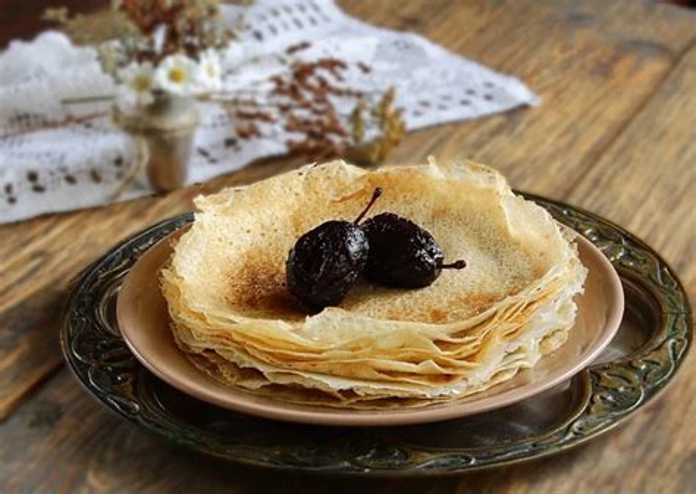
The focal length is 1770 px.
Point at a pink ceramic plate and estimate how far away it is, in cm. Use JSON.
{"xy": [200, 385], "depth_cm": 66.6}
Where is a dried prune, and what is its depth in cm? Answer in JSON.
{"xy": [328, 260], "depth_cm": 68.0}
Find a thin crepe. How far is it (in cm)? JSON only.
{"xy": [373, 318], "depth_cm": 67.3}
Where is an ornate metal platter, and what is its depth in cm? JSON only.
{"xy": [397, 446], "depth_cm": 65.5}
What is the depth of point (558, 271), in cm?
68.7
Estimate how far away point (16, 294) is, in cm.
81.5
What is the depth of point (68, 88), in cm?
110.2
